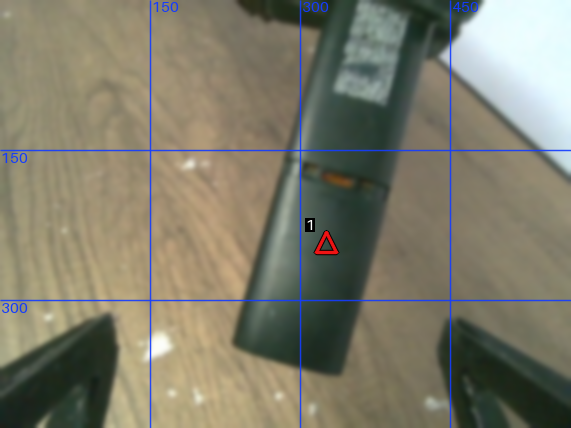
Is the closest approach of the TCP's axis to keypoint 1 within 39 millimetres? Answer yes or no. yes
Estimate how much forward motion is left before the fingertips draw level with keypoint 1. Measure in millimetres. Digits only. 30
